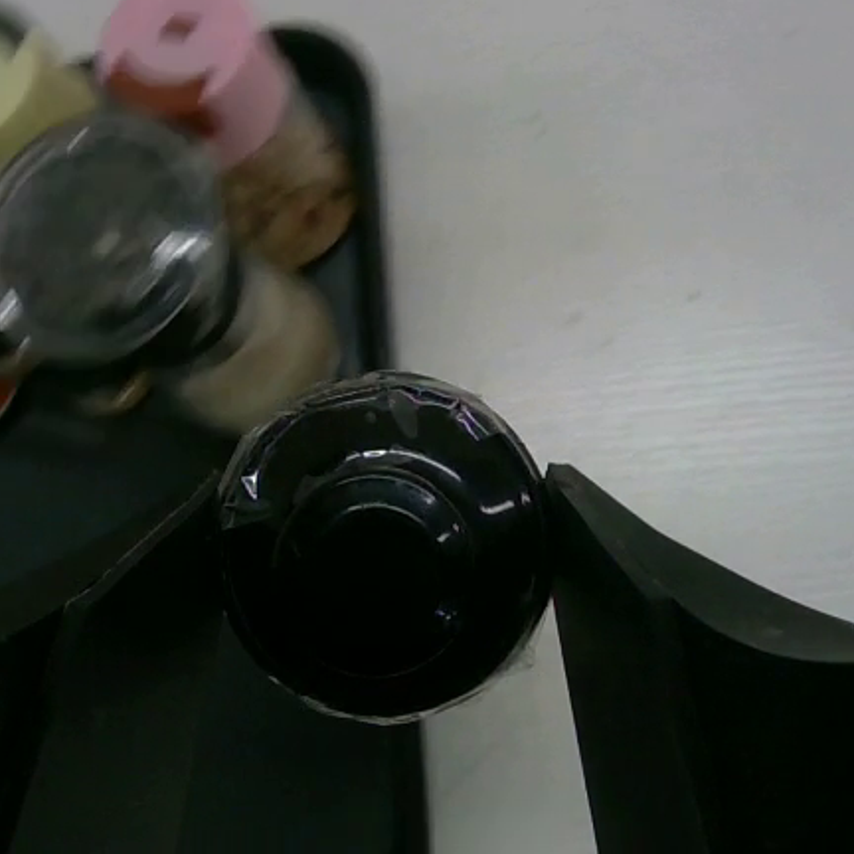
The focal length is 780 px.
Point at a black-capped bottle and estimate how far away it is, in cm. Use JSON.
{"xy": [384, 542], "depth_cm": 11.9}
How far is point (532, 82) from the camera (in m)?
0.322
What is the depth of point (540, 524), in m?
0.125
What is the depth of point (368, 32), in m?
0.337
